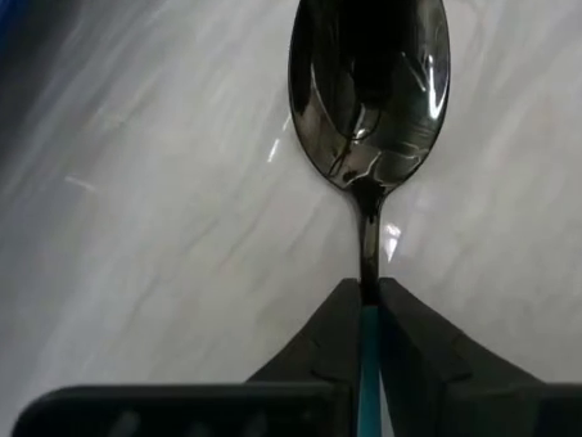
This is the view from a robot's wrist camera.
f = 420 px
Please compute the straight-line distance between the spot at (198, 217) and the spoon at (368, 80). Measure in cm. 6.2
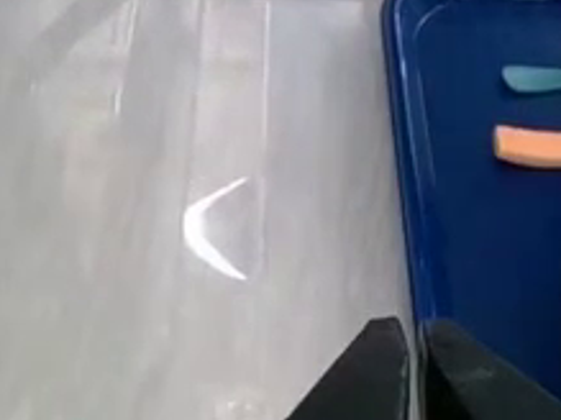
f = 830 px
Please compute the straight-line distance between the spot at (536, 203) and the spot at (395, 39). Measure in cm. 12.4
